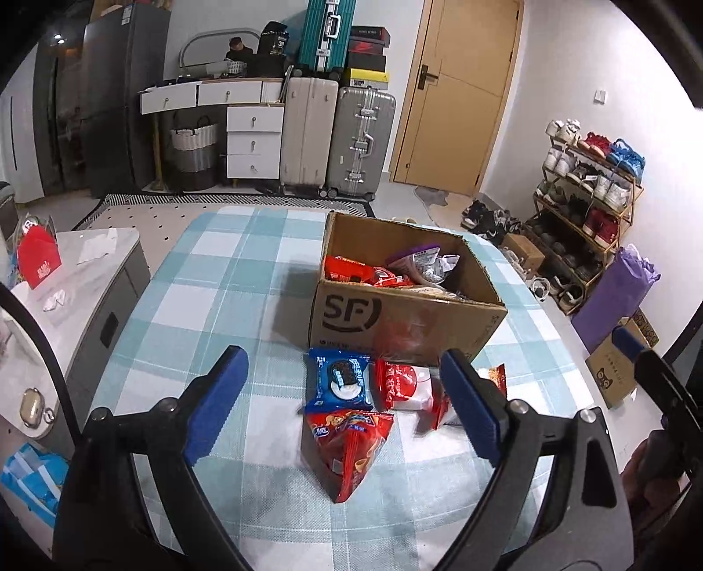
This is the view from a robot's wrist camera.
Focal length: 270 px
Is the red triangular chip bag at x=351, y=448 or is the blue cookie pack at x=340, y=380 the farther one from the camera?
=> the blue cookie pack
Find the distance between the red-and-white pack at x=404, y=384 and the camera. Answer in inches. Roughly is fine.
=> 10 in
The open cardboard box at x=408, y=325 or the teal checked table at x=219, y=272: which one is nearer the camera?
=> the open cardboard box
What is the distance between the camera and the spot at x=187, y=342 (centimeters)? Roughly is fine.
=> 28 cm
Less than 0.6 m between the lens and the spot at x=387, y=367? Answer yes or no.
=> yes
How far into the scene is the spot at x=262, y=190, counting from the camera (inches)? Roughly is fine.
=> 67 in
